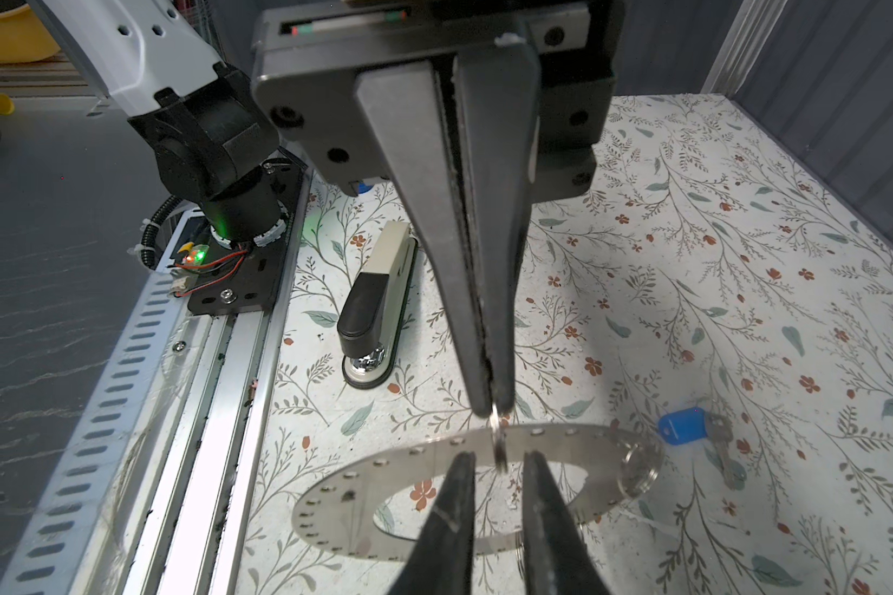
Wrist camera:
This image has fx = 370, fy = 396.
Q: To fix the centring error on the blue-tagged key at x=680, y=427, should the camera be rotated left or right?
A: Right.
Q: In this photo, which edge of the stapler faces toward the blue-tagged key at x=680, y=427: right or left?
A: Right.
Q: Reading the image from its top edge downward, does the stapler come after the blue-tagged key at x=680, y=427?
A: No.
